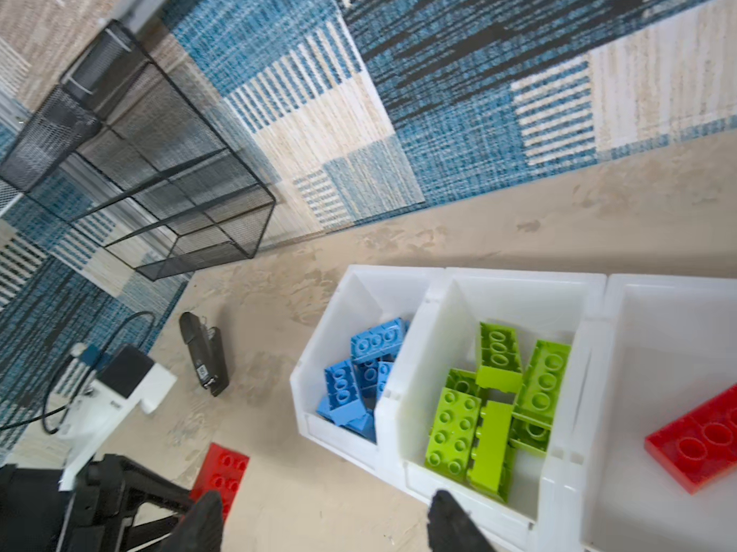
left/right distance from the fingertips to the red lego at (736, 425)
Right: 0.251 m.
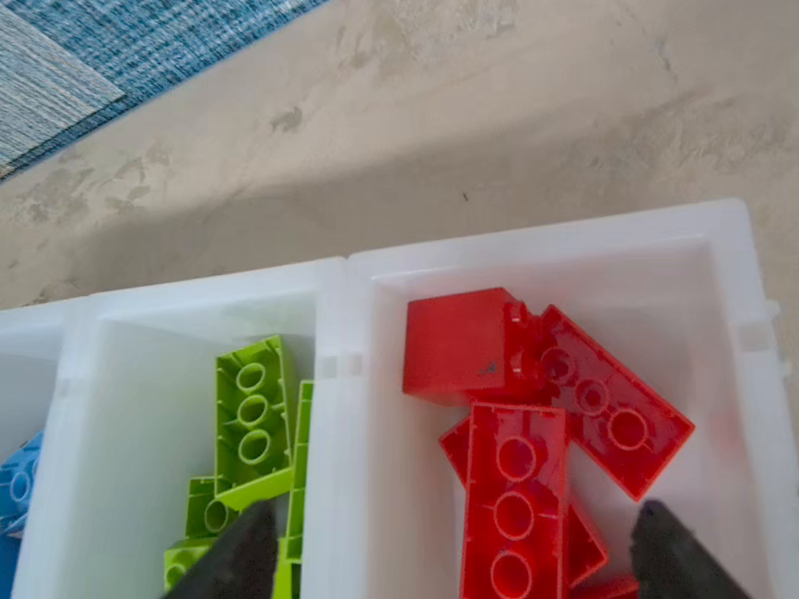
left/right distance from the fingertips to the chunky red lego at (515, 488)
Right: 0.020 m.
